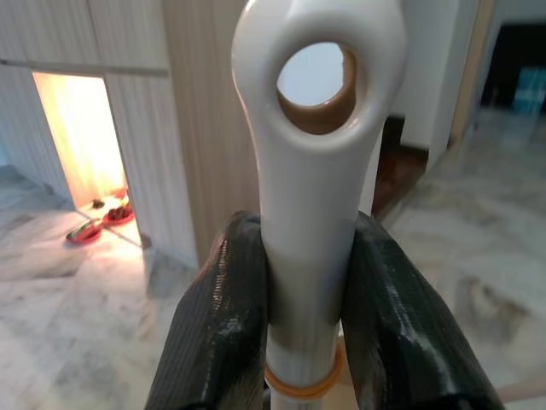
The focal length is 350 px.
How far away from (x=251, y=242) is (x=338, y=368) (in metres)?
0.055

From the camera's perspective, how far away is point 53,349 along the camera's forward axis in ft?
3.377

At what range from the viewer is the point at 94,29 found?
1.099m

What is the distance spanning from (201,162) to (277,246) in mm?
1095

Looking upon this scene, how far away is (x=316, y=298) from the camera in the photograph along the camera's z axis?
0.078 metres

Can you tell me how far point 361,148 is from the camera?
62 millimetres

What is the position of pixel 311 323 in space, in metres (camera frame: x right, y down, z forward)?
(0.008, 0.029, 0.083)

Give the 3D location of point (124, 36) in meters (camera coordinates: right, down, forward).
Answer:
(-0.449, -0.494, 1.020)

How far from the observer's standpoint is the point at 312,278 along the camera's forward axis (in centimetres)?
7.4

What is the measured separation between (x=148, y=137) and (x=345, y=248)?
1.182 metres

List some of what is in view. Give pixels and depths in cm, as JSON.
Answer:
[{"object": "broom handle", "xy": [308, 171], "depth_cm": 6.2}]

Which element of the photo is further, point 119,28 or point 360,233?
point 119,28

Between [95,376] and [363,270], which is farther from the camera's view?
[95,376]

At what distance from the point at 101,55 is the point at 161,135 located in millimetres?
342

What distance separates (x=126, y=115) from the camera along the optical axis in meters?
1.174

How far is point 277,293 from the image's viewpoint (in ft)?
0.260

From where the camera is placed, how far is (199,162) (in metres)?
1.123

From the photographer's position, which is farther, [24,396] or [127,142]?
[127,142]
